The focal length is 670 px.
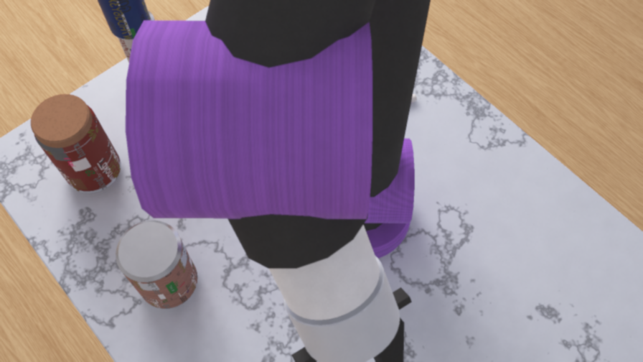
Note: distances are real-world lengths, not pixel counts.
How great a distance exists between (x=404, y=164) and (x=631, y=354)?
14.18 inches

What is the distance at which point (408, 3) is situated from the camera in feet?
1.579

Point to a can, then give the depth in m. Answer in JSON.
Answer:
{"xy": [157, 263], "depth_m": 0.741}

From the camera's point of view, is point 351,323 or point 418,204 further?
point 418,204

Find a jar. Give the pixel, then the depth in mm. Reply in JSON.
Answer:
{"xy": [75, 143], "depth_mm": 803}

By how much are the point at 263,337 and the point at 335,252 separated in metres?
0.490

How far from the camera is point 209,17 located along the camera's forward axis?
318 millimetres

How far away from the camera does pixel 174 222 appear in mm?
884

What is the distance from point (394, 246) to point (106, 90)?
47.9 centimetres

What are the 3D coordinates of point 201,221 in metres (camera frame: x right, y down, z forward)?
(-0.158, 0.053, 0.885)

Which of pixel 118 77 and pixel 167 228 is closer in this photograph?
pixel 167 228

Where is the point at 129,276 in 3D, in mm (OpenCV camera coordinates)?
(-211, 105, 738)

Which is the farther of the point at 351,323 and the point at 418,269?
the point at 418,269

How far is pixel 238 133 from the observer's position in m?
0.295

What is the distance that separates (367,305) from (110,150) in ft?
1.894

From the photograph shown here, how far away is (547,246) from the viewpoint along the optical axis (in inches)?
33.98

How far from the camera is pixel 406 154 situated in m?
0.757

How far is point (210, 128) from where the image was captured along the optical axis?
295 mm

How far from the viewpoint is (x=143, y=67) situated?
30.0 centimetres
